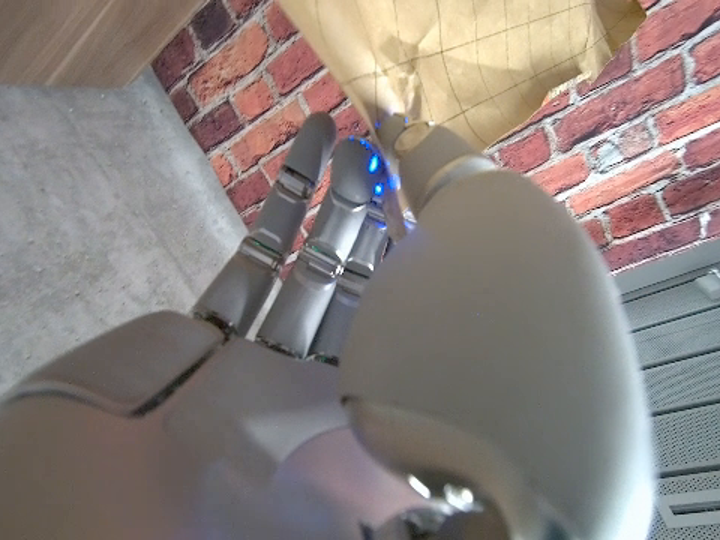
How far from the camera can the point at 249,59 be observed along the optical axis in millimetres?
672

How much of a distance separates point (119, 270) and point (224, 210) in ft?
1.050

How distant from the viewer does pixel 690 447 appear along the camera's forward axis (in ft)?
3.362

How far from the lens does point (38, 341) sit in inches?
17.84

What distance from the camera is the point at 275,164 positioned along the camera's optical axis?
29.15 inches

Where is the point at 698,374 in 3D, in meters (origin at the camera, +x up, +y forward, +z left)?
(-0.341, 1.175, -1.189)

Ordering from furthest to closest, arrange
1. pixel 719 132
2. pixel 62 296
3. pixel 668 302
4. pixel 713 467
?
pixel 668 302 > pixel 713 467 > pixel 719 132 > pixel 62 296

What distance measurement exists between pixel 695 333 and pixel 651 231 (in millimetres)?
1035

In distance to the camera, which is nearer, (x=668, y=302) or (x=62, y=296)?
(x=62, y=296)

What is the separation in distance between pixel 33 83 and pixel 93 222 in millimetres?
228

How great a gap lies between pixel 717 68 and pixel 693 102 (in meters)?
0.048

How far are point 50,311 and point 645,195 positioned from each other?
3.375ft

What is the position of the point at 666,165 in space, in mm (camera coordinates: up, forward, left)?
(176, 624, -562)

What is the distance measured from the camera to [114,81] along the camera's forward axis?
692 millimetres

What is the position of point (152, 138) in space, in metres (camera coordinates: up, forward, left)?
(0.274, 0.763, 0.472)

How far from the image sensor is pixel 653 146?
0.609m

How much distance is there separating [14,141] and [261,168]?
15.49 inches

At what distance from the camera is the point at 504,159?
0.655 m

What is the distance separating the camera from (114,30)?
0.570m

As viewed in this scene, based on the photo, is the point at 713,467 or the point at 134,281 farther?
the point at 713,467

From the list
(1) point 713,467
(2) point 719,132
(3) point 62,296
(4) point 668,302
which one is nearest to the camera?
(3) point 62,296

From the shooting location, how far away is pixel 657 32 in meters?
0.542

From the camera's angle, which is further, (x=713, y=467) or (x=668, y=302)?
(x=668, y=302)
